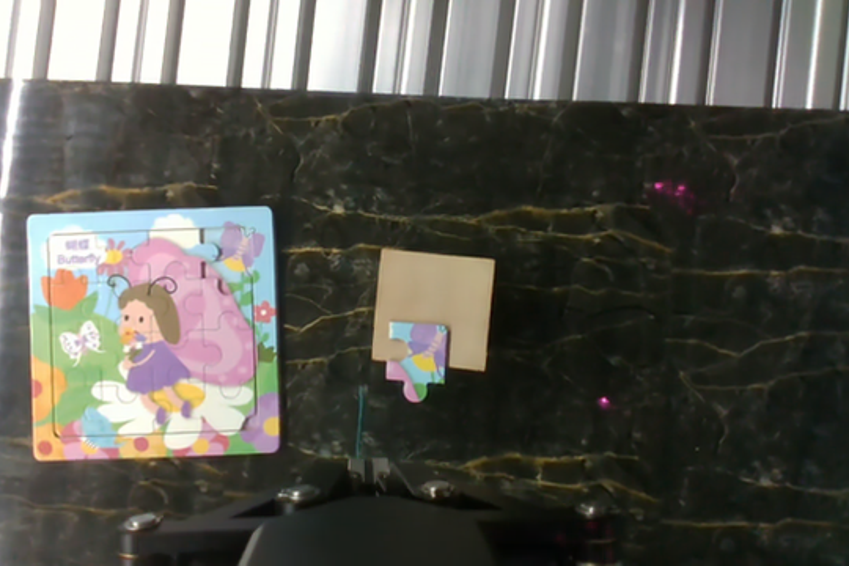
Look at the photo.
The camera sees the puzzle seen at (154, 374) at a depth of 42.1 cm.
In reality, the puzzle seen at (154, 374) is 14.6 cm wide.
